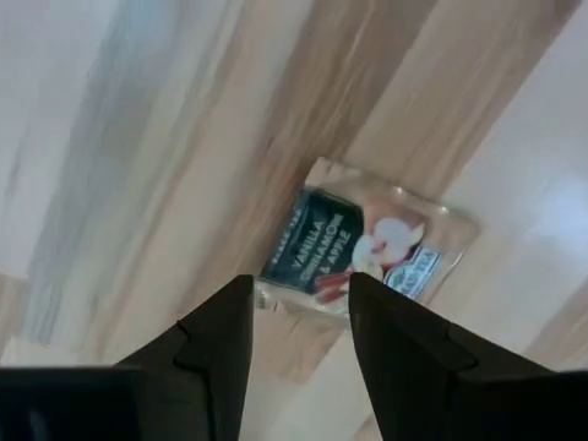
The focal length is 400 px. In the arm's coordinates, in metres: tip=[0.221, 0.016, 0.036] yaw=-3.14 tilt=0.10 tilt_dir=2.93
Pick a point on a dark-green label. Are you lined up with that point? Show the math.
Dark-green label: at (321, 240)
Where the gripper would land: (283, 232)
Error right in the image ≈ 0.015 m
Error up in the image ≈ -0.004 m
Image right, in the arm's axes = (cos(yaw), sin(yaw)) = (cos(-3.14), sin(-3.14)) = (-1.000, -0.002)
Image up, in the arm's axes = (-sin(yaw), cos(yaw)) = (0.002, -1.000)
Move = error right * image right + error up * image up = 0.015 * (-1.000, -0.002) + (-0.004) * (0.002, -1.000) = (-0.015, 0.004) m
New position = tip + move = (0.221, 0.016) + (-0.015, 0.004) = (0.206, 0.020) m
Length of the move = sqrt((-0.015)^2 + 0.004^2) = 0.016 m
Lined up (within 0.02 m)? 0.016 < 0.02, so yes
